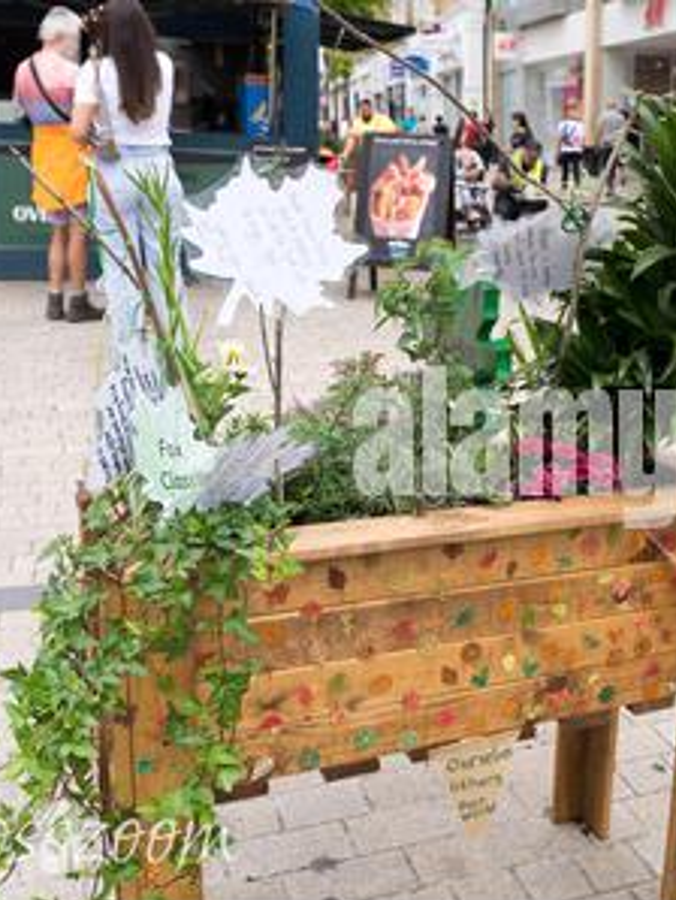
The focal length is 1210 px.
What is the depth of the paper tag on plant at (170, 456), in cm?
164.8
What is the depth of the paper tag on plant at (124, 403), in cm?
180.0
